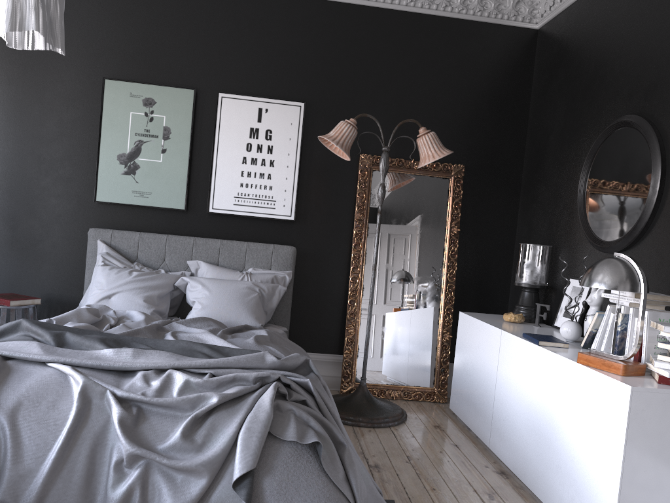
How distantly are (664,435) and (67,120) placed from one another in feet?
16.2

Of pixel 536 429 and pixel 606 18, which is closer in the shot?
pixel 536 429

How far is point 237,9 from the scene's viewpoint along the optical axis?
16.8 feet

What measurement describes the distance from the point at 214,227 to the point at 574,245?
3.02 metres

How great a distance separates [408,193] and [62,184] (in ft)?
10.1

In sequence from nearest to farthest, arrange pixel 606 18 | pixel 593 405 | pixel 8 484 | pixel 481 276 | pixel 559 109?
pixel 8 484, pixel 593 405, pixel 606 18, pixel 559 109, pixel 481 276

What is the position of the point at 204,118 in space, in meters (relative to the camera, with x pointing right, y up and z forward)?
(-1.16, 1.29, 5.16)

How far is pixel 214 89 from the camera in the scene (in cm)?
515

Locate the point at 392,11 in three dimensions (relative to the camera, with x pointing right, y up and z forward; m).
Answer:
(0.53, 2.29, 5.28)

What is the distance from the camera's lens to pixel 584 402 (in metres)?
2.93

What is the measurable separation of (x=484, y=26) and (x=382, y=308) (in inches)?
109

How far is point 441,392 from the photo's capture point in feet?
17.3

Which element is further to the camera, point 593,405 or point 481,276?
point 481,276

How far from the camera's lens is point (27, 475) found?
2.38m

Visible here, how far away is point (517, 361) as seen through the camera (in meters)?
3.74

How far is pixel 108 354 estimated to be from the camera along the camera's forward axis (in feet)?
9.78

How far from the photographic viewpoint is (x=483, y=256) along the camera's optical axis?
5.50m

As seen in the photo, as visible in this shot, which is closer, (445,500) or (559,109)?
(445,500)

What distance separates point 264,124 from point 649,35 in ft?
9.91

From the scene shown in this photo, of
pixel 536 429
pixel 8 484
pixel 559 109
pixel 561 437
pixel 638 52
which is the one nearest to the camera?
pixel 8 484

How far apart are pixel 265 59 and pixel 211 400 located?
3.53m

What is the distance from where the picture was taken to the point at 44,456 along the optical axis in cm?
242

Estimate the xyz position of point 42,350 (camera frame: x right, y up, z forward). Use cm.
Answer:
(-147, -44, 291)
